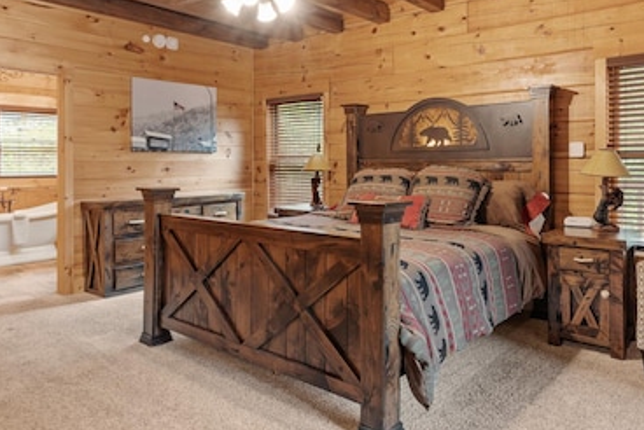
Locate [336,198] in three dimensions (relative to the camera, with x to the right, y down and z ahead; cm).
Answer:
(17, -19, 554)

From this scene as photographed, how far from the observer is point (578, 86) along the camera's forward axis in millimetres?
3838

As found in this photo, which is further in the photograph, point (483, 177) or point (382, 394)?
point (483, 177)

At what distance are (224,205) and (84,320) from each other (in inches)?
73.7

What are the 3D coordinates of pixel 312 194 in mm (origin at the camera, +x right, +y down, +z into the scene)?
(-85, -222, 5393)

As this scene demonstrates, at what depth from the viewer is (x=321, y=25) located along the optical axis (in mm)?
5241

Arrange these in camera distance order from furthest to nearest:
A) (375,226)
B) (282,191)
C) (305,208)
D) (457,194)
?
(282,191)
(305,208)
(457,194)
(375,226)

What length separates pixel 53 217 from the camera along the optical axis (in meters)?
6.88

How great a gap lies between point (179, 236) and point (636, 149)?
3.22 m

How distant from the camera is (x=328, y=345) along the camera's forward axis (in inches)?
101

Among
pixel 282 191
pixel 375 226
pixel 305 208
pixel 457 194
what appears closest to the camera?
pixel 375 226

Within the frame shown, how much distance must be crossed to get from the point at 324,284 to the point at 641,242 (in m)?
2.43

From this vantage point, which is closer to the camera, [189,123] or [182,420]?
[182,420]

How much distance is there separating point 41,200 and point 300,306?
659 centimetres

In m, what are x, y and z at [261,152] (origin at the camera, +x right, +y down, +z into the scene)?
(-0.71, -0.76, 6.28)

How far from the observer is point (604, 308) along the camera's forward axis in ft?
10.4

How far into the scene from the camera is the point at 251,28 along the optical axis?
19.0ft

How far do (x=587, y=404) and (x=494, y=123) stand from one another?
7.66ft

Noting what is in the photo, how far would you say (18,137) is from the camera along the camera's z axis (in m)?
7.66

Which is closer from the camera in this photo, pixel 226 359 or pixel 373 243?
pixel 373 243

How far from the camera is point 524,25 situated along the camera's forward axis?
4.08m

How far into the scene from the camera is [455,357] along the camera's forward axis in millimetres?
3255

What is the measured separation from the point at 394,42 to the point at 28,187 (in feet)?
18.9
